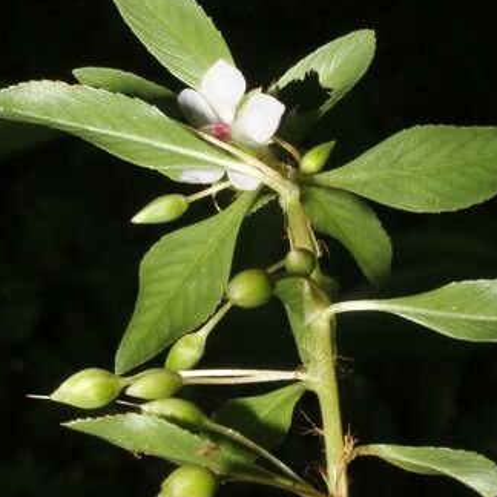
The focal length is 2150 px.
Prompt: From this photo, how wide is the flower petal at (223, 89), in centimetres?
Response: 0.7 centimetres or so.

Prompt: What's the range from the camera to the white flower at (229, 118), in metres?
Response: It's about 0.336 metres away.

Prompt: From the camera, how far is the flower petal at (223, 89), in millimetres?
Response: Estimated at 339 millimetres.

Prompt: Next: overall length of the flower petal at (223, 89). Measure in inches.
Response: close to 0.4 inches

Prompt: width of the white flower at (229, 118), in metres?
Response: About 0.020 metres across.

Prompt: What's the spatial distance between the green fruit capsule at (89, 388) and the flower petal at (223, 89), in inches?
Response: They're about 2.2 inches apart.

